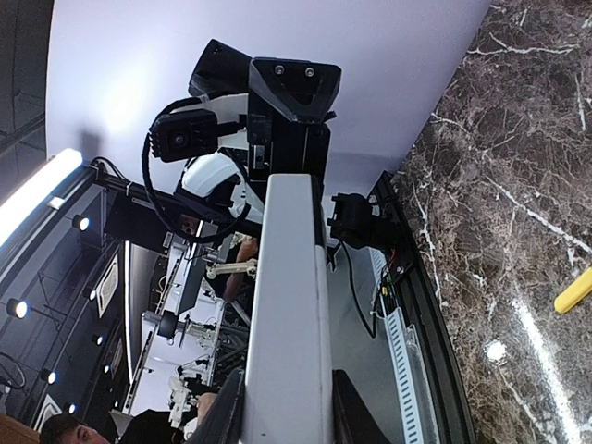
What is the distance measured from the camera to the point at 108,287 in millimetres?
4442

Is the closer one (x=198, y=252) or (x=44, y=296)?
(x=198, y=252)

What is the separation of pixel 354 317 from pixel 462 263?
1.040 feet

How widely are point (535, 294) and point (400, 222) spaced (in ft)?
1.14

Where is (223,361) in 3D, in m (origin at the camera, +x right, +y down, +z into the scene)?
(-0.737, 1.596, 3.381)

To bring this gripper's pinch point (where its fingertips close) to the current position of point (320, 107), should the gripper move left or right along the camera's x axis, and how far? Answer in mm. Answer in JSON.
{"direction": "right", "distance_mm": 19}

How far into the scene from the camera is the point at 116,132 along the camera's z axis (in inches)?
27.84

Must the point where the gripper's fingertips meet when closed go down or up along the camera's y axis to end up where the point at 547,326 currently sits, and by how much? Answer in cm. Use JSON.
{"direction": "down", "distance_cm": 5.7}

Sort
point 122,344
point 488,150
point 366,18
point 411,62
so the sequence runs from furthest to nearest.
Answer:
1. point 122,344
2. point 411,62
3. point 366,18
4. point 488,150

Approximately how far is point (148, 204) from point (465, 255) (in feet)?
2.82

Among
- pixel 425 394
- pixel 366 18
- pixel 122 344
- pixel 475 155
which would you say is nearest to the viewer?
pixel 425 394

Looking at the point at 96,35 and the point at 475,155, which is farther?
the point at 96,35

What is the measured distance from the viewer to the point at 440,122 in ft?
1.85

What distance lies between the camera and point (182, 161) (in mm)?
747

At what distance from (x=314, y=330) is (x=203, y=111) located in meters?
0.20

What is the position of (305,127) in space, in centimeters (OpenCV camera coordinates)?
(1.5, -7.7, 24.7)

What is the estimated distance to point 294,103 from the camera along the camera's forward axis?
0.582 feet

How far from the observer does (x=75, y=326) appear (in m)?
3.90

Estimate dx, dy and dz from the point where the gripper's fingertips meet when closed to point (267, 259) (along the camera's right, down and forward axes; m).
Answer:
(-0.007, -0.039, 0.022)

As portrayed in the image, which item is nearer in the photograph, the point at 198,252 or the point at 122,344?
the point at 198,252

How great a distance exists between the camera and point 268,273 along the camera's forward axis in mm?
111

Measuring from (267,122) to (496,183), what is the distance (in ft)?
1.14

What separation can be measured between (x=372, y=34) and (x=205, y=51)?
0.42m

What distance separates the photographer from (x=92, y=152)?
2.446 ft

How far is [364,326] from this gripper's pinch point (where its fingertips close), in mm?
570

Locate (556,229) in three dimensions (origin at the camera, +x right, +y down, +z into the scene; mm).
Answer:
(303, 8, 267)

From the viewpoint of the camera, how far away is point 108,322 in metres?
4.68
